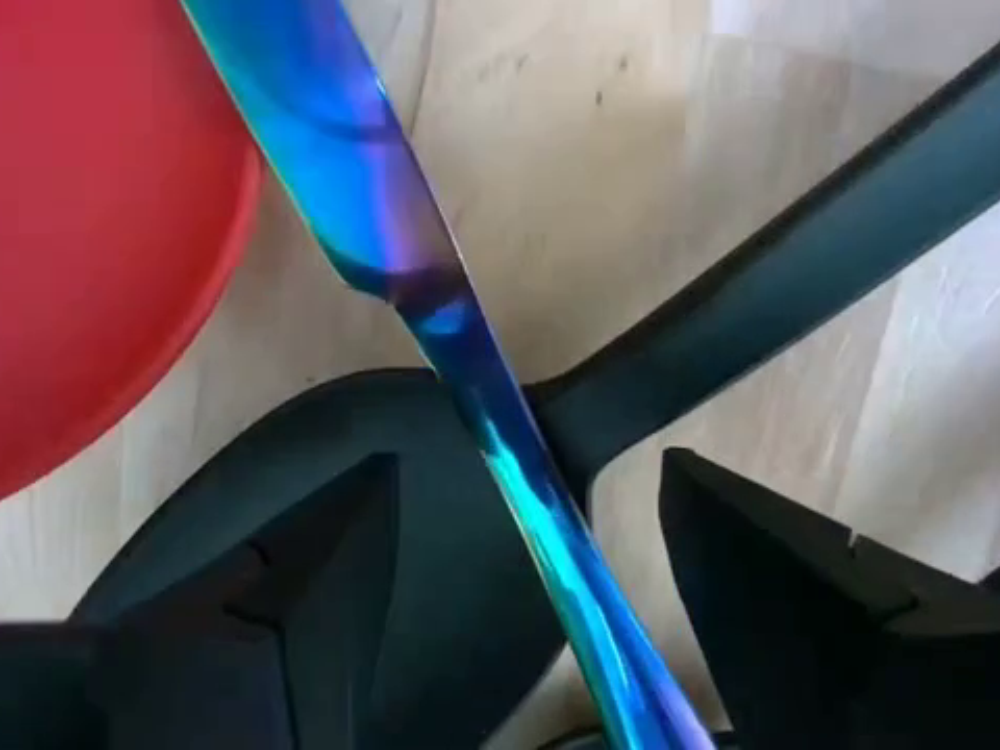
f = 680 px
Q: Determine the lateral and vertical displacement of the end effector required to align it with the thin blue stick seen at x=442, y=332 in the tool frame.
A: Left: 17 mm and up: 22 mm.
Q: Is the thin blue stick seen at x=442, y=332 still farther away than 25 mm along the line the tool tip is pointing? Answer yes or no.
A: No.
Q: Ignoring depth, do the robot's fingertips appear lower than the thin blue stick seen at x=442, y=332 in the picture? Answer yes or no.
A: Yes.
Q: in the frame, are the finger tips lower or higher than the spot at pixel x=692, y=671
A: Higher.
